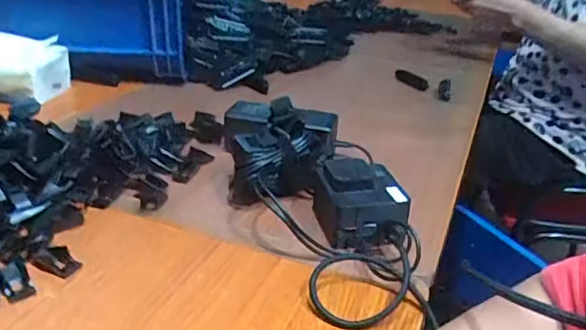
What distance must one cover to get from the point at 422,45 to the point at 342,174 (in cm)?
80.2

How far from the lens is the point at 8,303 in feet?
1.339

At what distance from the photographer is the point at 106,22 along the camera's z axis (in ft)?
2.755

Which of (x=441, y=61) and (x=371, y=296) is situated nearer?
(x=371, y=296)

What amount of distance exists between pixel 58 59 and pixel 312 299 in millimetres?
602

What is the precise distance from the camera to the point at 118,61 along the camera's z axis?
858 millimetres

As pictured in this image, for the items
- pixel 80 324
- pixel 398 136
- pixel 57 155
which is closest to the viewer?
pixel 80 324

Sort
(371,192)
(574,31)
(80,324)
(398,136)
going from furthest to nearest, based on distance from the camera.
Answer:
(574,31)
(398,136)
(371,192)
(80,324)

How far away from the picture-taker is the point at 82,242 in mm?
468

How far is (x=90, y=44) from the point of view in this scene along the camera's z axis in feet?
2.834

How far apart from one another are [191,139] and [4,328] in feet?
1.051

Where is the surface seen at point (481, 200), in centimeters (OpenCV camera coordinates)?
(37.7, 7.2, 104.9)

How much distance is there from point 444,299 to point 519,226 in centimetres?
22.1

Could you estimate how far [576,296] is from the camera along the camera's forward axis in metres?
0.286

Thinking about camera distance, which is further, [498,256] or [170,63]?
[498,256]

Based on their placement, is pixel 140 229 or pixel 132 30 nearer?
pixel 140 229

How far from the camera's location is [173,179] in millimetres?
576

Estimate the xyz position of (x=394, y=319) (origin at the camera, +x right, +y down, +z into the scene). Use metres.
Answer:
(0.075, 0.115, 0.396)

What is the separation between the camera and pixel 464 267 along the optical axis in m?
1.030

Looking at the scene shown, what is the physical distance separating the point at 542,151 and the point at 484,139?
0.108 meters

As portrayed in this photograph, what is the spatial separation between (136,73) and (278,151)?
1.430 feet

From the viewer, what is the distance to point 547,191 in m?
1.027

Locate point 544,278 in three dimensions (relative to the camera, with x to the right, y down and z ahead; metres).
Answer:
(0.149, 0.068, 0.311)
